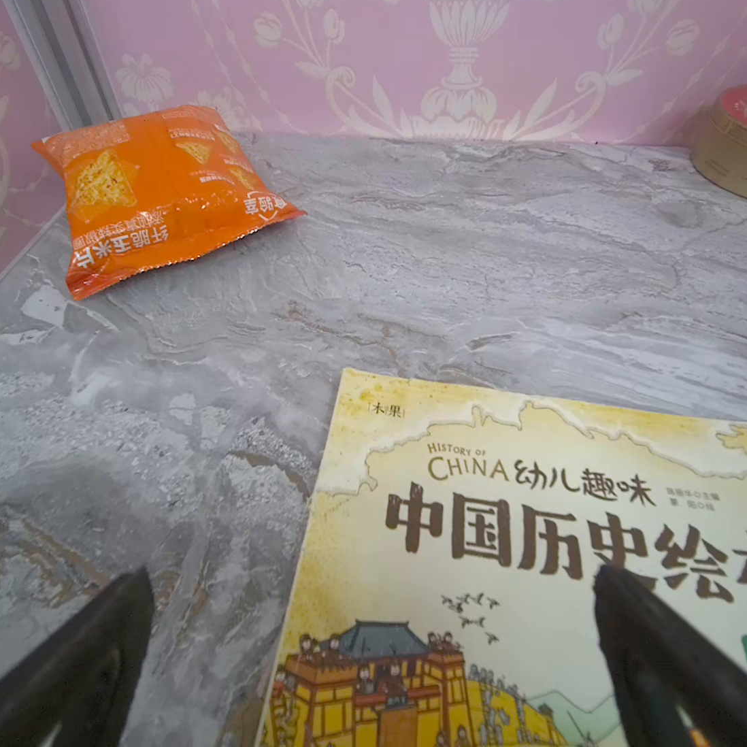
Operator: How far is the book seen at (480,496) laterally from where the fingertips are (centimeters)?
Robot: 4.0 centimeters to the right.
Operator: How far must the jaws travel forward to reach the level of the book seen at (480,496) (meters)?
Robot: Roughly 0.066 meters.
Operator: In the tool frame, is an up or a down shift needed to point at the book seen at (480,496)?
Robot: Down.
